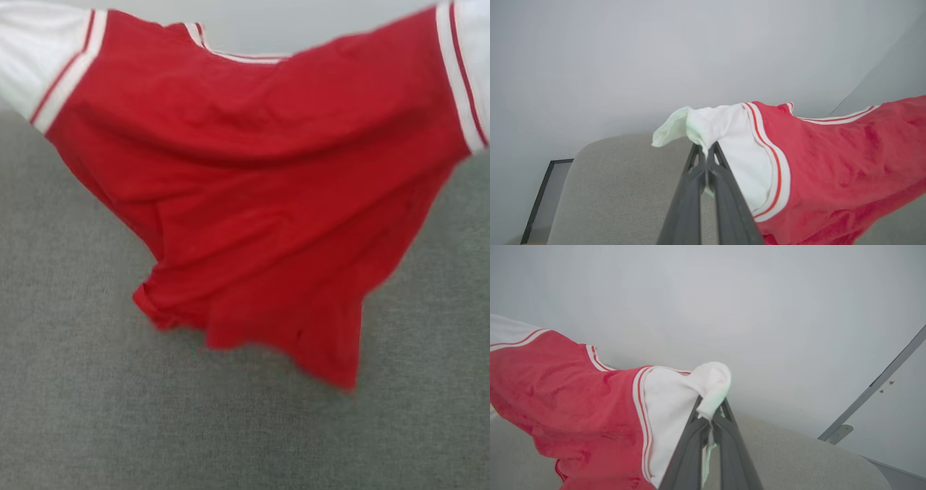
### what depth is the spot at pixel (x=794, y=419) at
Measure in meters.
0.613

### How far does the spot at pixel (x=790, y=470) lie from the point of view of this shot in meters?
0.380

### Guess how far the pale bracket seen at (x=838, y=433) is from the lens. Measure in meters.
0.638

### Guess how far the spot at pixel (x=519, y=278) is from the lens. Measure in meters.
0.698

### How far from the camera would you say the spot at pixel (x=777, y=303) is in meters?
0.408

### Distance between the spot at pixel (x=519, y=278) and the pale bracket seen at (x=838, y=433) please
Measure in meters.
1.488

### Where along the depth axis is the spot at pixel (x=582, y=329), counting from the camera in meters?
0.769

